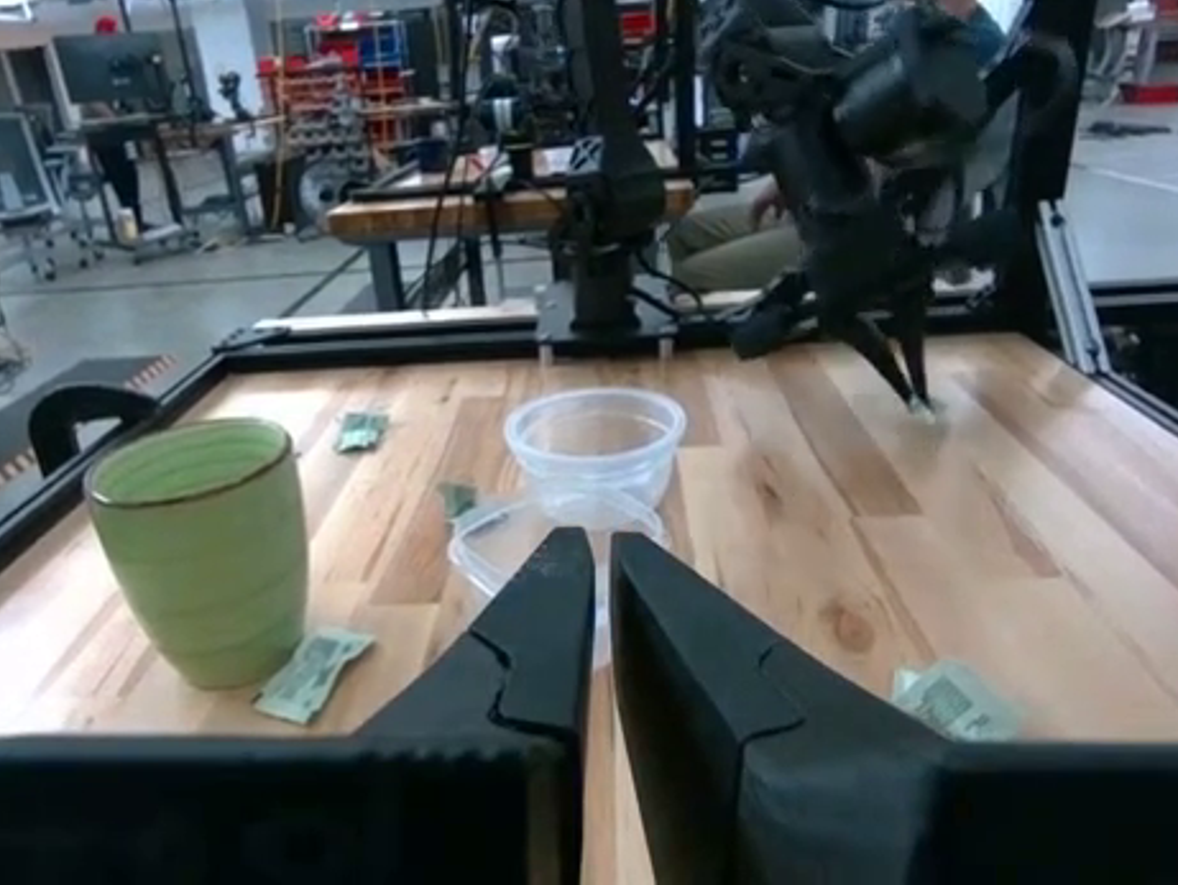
Physically, the green cup at pixel x=159, y=528 is about 12.6 centimeters in length.
The estimated width of the green cup at pixel x=159, y=528 is 8.0 centimeters.
